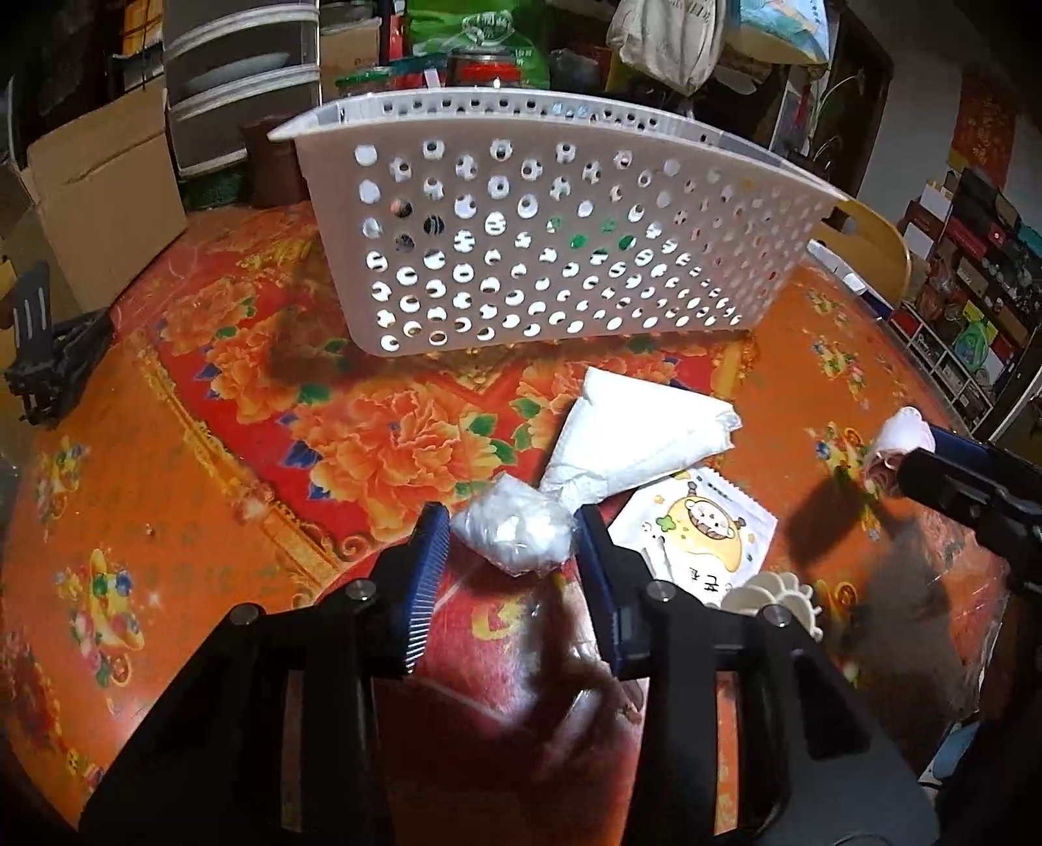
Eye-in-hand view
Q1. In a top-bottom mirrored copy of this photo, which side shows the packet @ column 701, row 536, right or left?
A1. Right.

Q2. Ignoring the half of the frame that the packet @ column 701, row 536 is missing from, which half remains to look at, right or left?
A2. Right.

